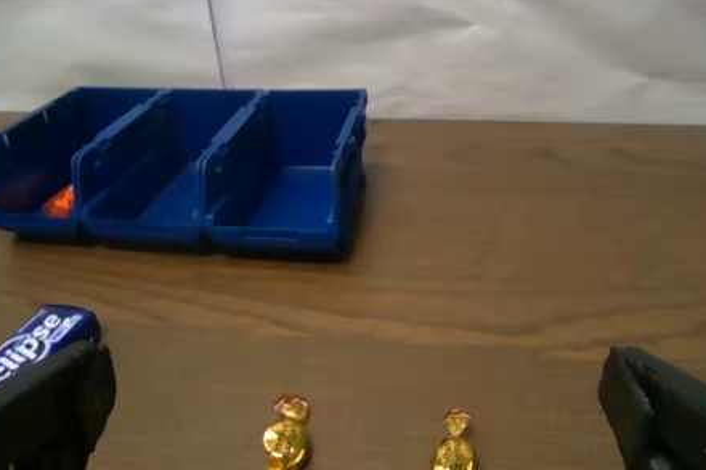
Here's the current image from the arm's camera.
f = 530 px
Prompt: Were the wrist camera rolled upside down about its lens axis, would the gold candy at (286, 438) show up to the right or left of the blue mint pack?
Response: left

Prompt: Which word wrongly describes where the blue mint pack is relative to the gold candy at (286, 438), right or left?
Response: right

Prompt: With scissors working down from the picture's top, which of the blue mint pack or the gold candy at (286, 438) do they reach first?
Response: the blue mint pack

